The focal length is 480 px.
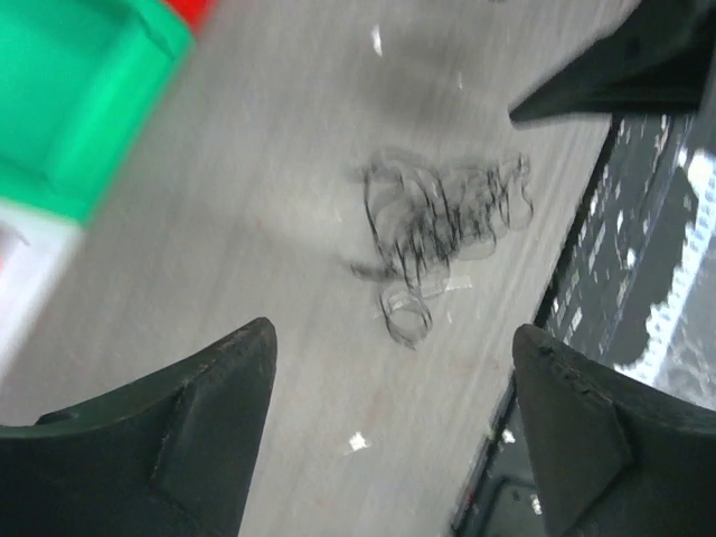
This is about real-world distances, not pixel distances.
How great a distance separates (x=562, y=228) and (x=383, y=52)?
0.620 ft

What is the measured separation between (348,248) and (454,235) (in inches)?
3.12

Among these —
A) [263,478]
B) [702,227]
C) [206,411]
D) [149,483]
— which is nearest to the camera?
[149,483]

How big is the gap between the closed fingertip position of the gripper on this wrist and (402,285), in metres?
0.20

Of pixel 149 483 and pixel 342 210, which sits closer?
pixel 149 483

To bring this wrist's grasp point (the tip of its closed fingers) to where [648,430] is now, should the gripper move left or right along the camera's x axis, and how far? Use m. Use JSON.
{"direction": "right", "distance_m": 0.030}

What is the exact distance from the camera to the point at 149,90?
10.47 inches

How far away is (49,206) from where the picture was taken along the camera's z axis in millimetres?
252

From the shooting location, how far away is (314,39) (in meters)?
0.31

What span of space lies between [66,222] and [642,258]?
409mm

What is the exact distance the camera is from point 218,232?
0.32 m

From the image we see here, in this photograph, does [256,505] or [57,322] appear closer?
[57,322]

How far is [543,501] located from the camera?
116 mm

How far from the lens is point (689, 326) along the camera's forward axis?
1.329 ft

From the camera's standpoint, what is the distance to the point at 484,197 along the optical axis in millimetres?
351

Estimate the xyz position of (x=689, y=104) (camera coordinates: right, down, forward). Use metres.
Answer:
(0.135, -0.067, 0.185)

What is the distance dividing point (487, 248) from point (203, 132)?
0.690 feet

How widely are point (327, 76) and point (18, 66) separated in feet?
0.56

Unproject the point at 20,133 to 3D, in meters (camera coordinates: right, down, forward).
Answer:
(-0.187, -0.075, 0.284)

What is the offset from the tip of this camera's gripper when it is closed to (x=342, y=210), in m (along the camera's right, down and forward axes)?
(-0.020, -0.058, 0.182)

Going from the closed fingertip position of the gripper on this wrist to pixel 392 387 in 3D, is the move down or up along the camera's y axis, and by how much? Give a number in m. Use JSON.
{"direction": "down", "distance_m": 0.070}

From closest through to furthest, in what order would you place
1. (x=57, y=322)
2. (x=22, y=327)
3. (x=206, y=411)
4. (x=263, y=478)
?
(x=206, y=411) → (x=22, y=327) → (x=57, y=322) → (x=263, y=478)

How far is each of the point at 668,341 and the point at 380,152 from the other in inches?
11.97

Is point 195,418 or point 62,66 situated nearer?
point 195,418

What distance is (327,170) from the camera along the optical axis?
32.5cm

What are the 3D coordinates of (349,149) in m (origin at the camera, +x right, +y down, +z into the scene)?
(-0.005, -0.080, 0.326)

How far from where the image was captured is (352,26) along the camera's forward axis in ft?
1.03
